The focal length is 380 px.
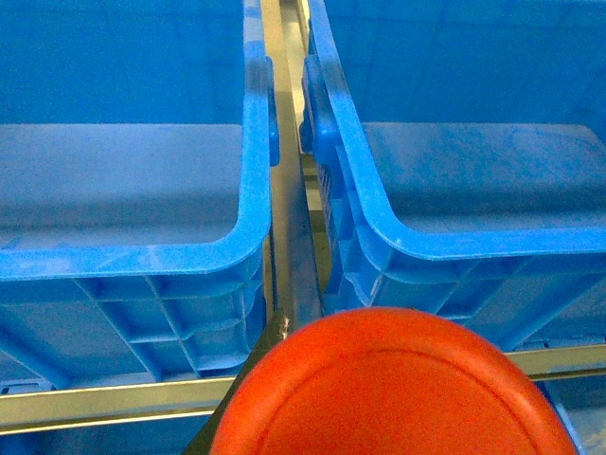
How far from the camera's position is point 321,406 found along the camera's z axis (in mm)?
61

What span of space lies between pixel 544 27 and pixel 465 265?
37.3 centimetres

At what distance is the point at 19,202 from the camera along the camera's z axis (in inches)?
14.89

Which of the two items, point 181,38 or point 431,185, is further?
point 431,185

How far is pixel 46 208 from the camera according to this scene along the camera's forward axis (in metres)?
0.378

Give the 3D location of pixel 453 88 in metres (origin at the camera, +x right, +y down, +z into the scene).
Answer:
(0.168, -0.181, 0.459)

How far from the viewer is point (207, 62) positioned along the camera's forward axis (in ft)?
1.290

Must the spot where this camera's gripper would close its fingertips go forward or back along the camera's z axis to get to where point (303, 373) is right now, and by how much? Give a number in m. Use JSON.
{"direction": "back", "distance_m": 0.036}

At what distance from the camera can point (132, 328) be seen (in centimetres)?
20.7

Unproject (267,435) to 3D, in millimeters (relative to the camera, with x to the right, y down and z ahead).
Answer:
(-7, 32, 62)

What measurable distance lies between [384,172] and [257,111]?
0.805 feet

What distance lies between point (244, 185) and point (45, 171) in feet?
1.078

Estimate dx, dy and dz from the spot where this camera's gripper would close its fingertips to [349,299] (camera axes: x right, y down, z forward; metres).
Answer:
(0.017, 0.018, 0.164)

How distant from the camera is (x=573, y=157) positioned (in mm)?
489

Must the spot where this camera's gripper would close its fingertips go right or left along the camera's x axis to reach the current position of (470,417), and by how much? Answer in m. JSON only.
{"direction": "right", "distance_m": 0.018}

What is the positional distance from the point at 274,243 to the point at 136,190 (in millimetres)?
166

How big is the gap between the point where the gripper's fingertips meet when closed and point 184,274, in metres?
0.097

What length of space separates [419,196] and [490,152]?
0.132 metres

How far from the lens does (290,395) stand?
65mm

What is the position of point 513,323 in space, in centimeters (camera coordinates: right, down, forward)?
(13.9, 5.8, 26.7)

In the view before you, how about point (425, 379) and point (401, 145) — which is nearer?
point (425, 379)

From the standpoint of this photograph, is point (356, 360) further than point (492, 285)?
No

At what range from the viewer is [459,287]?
211 mm

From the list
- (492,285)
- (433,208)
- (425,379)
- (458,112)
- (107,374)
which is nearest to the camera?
(425,379)

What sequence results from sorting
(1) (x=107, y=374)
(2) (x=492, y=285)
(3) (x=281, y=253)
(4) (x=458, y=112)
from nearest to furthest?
1. (2) (x=492, y=285)
2. (1) (x=107, y=374)
3. (3) (x=281, y=253)
4. (4) (x=458, y=112)

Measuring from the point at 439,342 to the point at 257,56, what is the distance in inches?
10.19

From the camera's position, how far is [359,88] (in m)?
0.443
